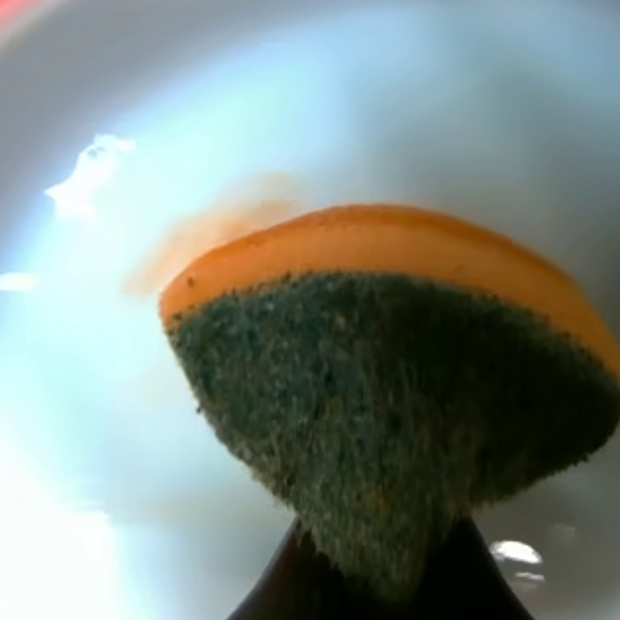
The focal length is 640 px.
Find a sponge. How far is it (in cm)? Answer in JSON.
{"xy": [397, 350], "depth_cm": 7.4}
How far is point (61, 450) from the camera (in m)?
0.094
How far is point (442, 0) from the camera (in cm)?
8.8
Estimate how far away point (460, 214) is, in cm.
9.6
